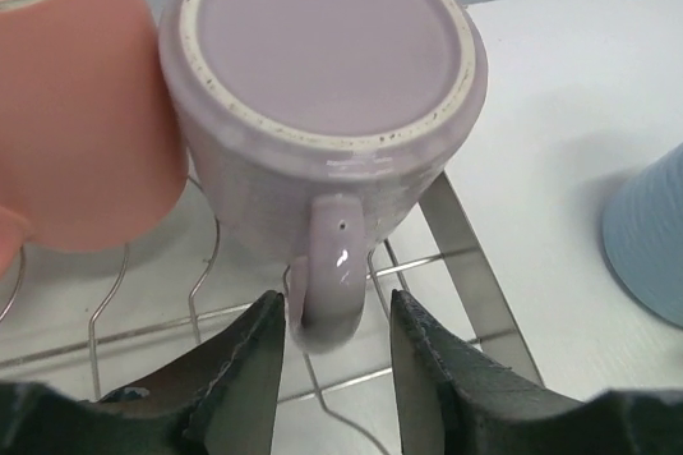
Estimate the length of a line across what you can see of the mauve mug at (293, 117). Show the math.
Physical size ~ 9.0 cm
Opposite edges: (160, 39), (421, 192)
Size in the image = sqrt((421 - 160)**2 + (192 - 39)**2) = 303 px
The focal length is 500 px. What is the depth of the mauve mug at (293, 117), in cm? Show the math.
Distance = focal length * physical size / size in the image = 500 * 9.0 / 303 = 14.9 cm
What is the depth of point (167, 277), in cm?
24.8
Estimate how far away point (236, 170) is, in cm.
14.5
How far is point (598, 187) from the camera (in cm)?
31.8
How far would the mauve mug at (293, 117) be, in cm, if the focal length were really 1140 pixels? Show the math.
Distance = focal length * physical size / size in the image = 1140 * 9.0 / 303 = 33.9 cm
